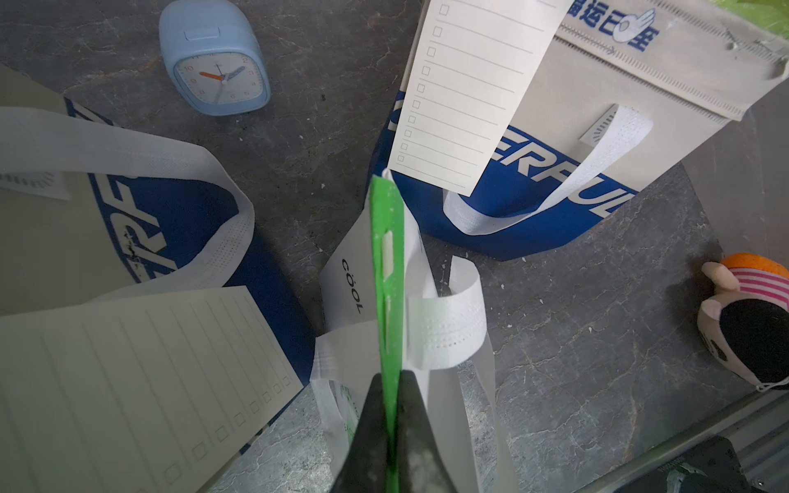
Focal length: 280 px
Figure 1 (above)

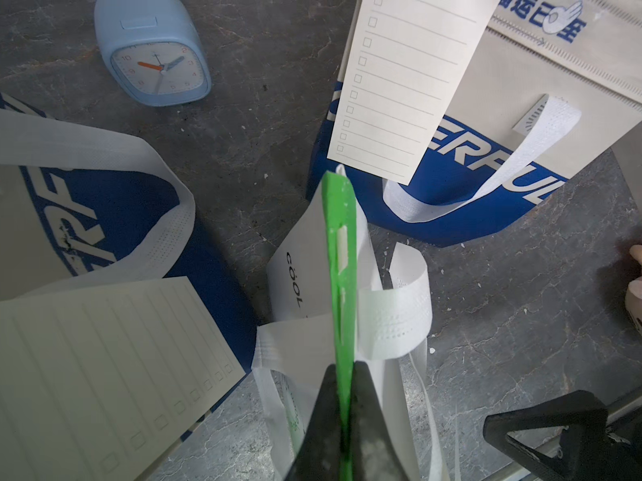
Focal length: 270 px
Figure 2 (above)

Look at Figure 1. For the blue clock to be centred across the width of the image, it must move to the right.
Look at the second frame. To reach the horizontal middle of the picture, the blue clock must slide right.
